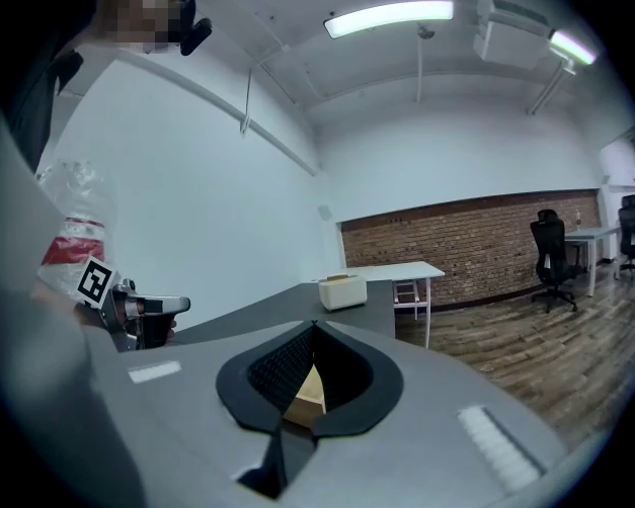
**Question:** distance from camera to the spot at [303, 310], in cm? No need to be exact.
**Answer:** That's 71 cm.

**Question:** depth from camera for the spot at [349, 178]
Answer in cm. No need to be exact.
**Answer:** It's about 189 cm away.

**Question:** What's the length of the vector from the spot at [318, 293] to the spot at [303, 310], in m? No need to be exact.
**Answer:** ~0.27 m

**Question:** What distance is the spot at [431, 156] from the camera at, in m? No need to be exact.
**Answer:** The camera is 1.40 m from the spot at [431, 156].

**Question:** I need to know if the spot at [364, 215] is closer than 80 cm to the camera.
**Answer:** no

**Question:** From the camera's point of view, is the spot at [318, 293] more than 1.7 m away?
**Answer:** no

